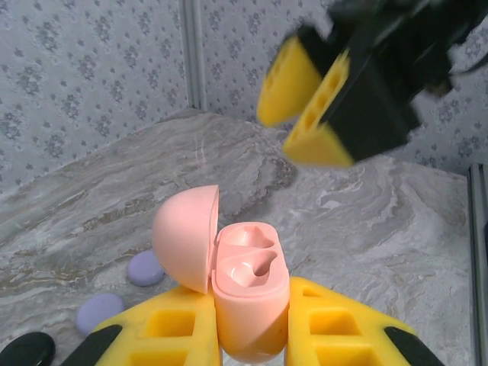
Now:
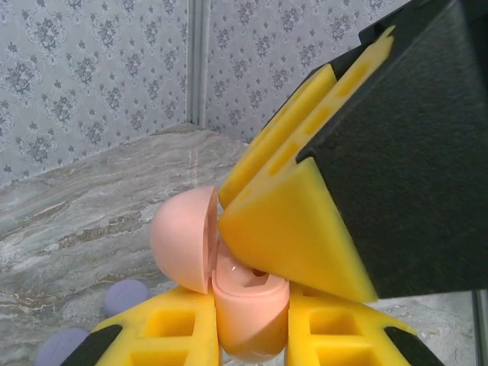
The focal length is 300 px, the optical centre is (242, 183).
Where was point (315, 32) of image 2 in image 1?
[303, 3]
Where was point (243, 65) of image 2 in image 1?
[237, 44]
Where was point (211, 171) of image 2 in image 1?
[216, 150]
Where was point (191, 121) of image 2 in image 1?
[193, 106]
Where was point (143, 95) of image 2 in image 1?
[144, 85]
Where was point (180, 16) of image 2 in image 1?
[170, 3]
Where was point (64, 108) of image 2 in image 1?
[72, 105]
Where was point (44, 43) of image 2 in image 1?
[46, 45]
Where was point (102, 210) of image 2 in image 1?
[118, 194]
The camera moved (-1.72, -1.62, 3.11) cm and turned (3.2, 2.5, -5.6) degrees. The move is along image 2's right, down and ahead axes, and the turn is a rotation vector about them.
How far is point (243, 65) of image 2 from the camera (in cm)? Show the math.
In image 1: (237, 44)
Lens distortion: small
With the camera's turn undone = (237, 44) rotated by (-3.2, -2.5, 5.6) degrees = (237, 63)
Parallax in x = 237 − 243 = -6 px, too small to triangulate
Depth ≈ 78.6 cm
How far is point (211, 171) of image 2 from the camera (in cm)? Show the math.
In image 1: (216, 150)
Lens distortion: small
With the camera's turn undone = (216, 150) rotated by (-3.2, -2.5, 5.6) degrees = (205, 164)
Parallax in y = 164 − 171 = -7 px, too small to triangulate
Depth ≈ 63.3 cm
